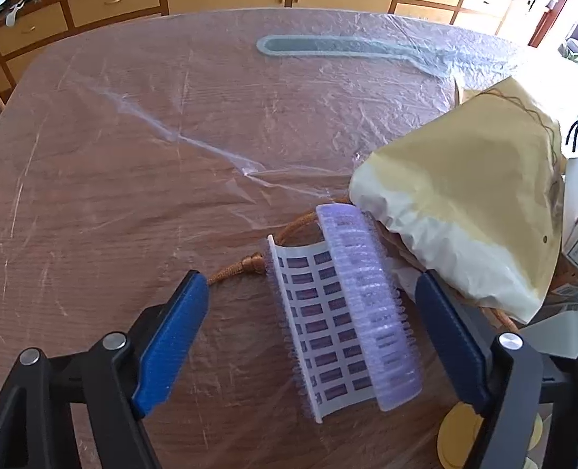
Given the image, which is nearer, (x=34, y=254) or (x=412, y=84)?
(x=34, y=254)

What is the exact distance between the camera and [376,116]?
0.18 m

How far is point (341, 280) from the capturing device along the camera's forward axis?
0.10 meters

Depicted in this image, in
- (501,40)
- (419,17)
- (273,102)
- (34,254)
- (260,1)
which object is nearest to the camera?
(34,254)

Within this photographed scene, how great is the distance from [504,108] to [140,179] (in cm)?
17.7

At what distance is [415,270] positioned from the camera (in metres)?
0.12

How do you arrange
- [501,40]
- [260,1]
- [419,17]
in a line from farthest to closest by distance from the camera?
[419,17], [260,1], [501,40]

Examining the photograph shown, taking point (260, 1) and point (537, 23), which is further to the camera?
point (537, 23)

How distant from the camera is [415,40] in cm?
22.7

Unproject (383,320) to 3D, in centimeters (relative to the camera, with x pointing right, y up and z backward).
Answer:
(2.9, -2.7, -9.5)

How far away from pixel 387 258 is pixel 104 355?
10.0cm

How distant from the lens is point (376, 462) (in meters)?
0.10

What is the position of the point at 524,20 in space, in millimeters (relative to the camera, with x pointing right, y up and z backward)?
(1678, 1476, -1461)

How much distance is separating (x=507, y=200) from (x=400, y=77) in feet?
0.45

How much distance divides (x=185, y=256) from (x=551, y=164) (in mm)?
163

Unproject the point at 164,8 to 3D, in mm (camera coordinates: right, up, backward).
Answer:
(-577, 971, -1098)

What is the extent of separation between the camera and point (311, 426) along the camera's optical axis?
10.9 centimetres

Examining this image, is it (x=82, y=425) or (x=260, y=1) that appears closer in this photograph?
(x=82, y=425)

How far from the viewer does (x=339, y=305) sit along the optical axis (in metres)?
0.10

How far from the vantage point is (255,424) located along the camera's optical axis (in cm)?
10.8

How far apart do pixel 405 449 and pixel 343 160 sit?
0.462 feet

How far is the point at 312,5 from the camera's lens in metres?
1.26

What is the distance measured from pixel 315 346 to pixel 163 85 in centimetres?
17.4
